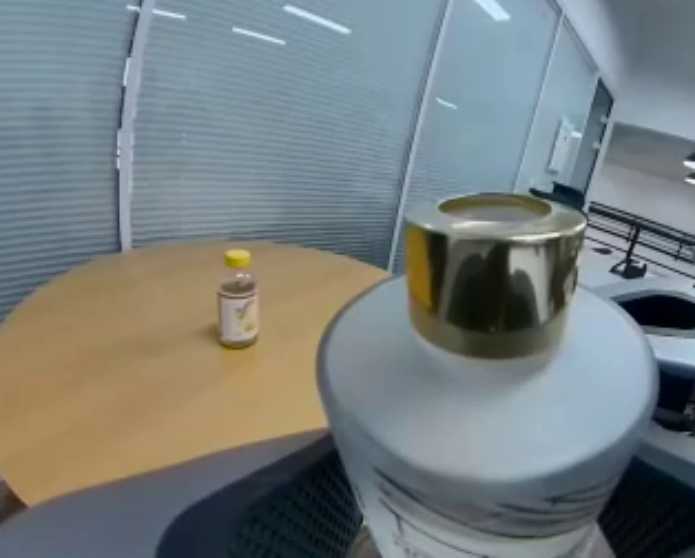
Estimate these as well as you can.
Of the gold cap located at (x=494, y=277) and pixel (x=432, y=12), the one sitting further away is pixel (x=432, y=12).
Of pixel (x=669, y=164) and pixel (x=368, y=105), the one sitting further away is pixel (x=669, y=164).
Of pixel (x=607, y=198) and pixel (x=448, y=80), the one sitting further away is pixel (x=607, y=198).
Of pixel (x=184, y=176) and pixel (x=507, y=131), the one sitting further away is pixel (x=507, y=131).
